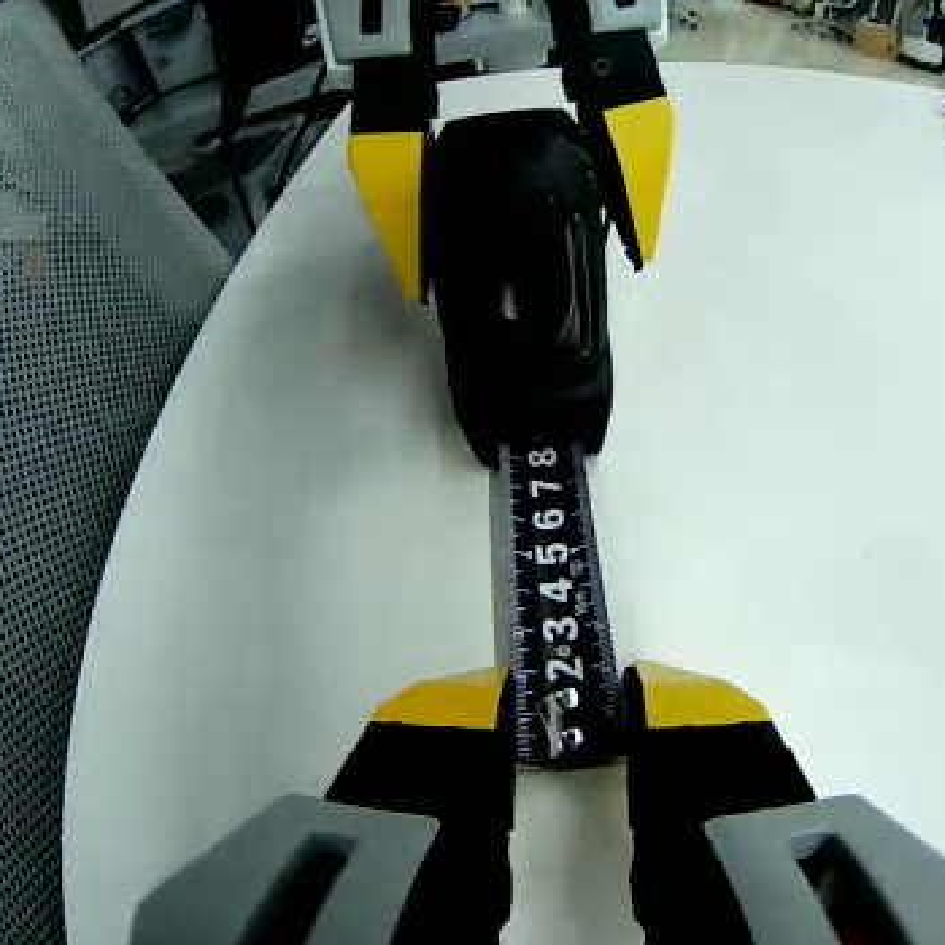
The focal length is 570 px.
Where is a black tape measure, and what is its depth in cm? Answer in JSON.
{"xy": [565, 676], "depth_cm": 11.6}
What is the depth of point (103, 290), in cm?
19.4
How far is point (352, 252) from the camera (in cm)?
25.8
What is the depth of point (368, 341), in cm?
21.1
